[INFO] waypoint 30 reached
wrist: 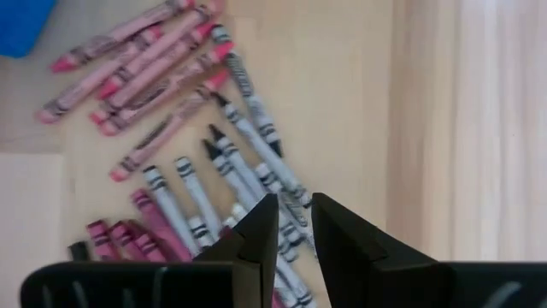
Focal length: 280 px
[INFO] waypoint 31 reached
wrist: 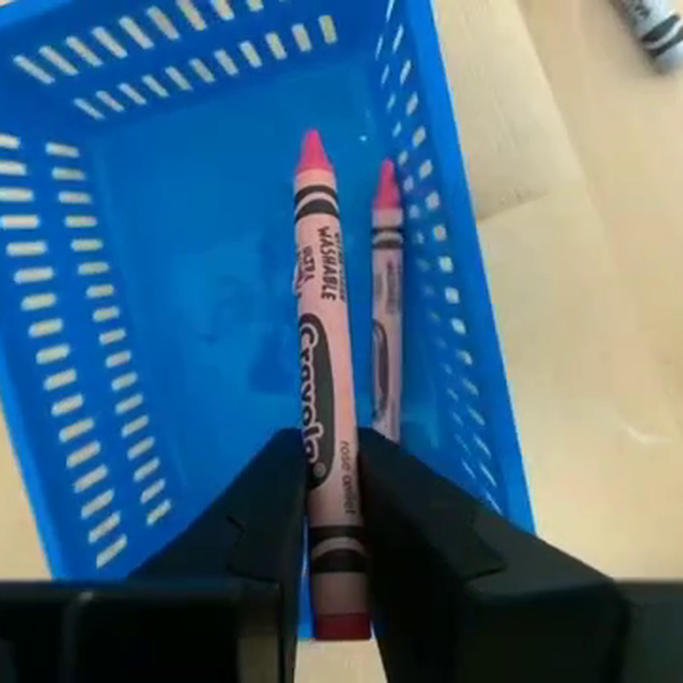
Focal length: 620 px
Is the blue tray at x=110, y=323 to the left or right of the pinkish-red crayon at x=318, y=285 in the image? Left.
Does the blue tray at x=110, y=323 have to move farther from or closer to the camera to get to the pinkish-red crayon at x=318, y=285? Closer.
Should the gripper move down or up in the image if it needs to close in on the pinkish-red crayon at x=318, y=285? Up.
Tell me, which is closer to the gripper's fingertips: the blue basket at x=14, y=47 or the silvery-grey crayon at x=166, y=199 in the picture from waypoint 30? The silvery-grey crayon.
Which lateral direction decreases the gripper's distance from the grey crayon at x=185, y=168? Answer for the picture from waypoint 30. Left.
